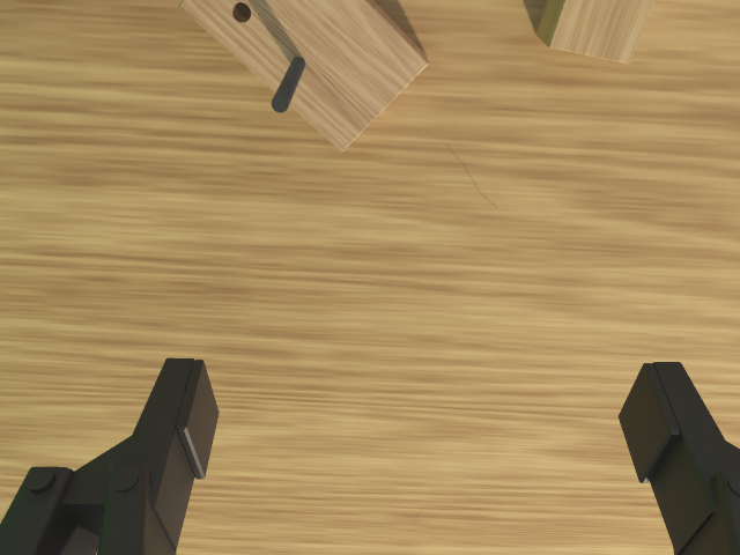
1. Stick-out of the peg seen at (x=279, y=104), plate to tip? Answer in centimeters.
5
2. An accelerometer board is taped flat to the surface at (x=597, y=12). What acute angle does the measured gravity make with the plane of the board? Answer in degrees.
90
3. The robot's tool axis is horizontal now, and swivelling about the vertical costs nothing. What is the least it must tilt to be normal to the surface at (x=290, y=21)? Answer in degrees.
90
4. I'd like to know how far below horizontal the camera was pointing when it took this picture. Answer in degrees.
58
